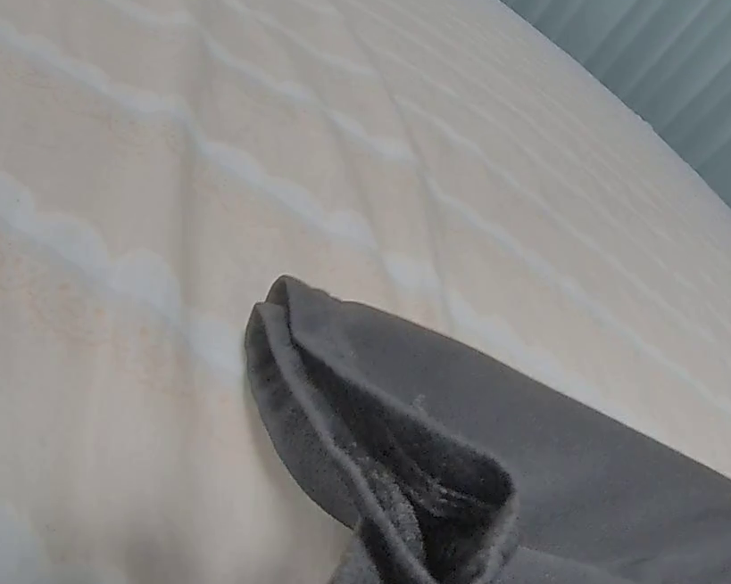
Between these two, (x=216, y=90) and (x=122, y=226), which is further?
(x=216, y=90)

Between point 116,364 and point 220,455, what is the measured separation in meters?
0.036

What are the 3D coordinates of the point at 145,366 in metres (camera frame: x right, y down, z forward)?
(-0.059, 0.019, 0.116)

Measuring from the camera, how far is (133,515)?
9.3 cm

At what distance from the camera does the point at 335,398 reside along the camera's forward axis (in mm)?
109

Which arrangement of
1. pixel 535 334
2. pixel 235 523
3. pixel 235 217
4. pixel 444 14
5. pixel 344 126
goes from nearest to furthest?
pixel 235 523
pixel 235 217
pixel 535 334
pixel 344 126
pixel 444 14

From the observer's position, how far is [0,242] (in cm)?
11.4

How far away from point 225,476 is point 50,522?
4.3 centimetres

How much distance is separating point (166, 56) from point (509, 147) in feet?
0.841

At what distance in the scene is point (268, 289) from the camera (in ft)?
0.499

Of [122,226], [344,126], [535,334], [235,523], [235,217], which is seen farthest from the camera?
[344,126]

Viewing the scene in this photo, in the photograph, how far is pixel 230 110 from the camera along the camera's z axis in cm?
20.2

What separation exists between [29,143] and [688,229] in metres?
0.712

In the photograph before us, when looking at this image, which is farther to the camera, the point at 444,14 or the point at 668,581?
the point at 444,14

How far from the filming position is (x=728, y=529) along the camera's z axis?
17.9 cm

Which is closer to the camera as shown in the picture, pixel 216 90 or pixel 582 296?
pixel 216 90

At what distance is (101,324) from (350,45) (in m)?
0.281

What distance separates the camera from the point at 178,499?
0.328 ft

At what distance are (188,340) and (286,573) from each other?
0.223 ft

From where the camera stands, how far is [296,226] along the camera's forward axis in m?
0.177

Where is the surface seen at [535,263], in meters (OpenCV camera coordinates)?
(0.097, -0.017, 0.256)

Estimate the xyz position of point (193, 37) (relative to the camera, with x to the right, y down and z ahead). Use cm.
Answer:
(-9.3, -13.5, 22.4)

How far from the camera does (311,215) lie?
18.5 cm
